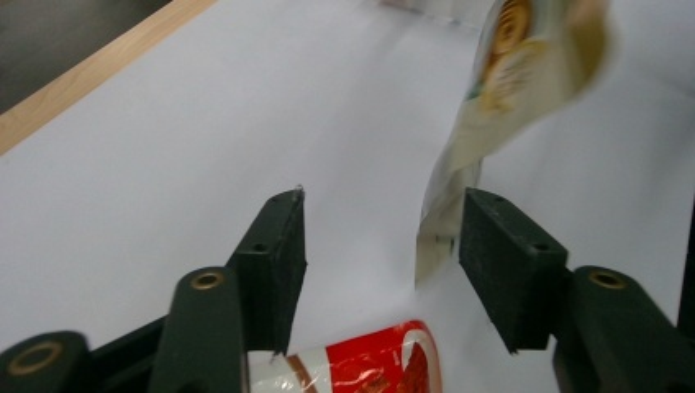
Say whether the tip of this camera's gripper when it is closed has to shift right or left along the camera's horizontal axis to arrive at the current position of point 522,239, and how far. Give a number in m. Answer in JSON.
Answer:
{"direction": "right", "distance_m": 0.027}

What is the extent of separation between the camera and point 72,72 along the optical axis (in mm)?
394

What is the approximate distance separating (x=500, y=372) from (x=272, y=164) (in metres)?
0.211

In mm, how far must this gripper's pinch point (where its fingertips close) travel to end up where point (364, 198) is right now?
151

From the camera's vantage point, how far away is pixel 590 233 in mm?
240

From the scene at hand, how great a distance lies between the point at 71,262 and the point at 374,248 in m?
0.214

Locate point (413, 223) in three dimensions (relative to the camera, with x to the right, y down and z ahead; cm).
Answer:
(4.6, 1.9, 25.1)

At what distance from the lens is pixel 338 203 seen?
263 millimetres

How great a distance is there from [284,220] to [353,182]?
0.186 m

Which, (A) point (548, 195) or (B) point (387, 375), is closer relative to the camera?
(B) point (387, 375)

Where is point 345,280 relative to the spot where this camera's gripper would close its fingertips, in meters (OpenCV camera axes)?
(-0.011, 0.047, 0.118)

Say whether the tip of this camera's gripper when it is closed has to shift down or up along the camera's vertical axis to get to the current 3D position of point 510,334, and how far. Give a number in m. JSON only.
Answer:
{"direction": "down", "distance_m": 0.022}

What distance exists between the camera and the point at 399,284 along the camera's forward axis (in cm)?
22.8

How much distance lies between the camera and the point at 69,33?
146.8 centimetres

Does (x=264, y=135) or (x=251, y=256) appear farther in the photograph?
(x=264, y=135)

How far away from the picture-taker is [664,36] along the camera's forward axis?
34.4 centimetres

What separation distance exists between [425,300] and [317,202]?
0.103 meters

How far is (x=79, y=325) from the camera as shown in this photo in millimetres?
226

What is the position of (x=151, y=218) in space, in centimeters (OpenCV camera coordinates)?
(-14.7, 1.6, 26.5)

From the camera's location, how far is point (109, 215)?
26.8 centimetres

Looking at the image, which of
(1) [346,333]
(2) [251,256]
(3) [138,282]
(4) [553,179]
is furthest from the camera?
(4) [553,179]

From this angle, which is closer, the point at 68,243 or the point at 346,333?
the point at 346,333

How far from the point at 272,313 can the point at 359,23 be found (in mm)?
373

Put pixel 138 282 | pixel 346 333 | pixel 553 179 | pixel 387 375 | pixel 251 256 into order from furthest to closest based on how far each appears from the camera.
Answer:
pixel 553 179 → pixel 138 282 → pixel 346 333 → pixel 387 375 → pixel 251 256

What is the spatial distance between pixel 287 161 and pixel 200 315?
0.232 meters

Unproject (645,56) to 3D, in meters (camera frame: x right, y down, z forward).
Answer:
(0.278, -0.131, 0.331)

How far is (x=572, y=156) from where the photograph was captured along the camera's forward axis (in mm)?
274
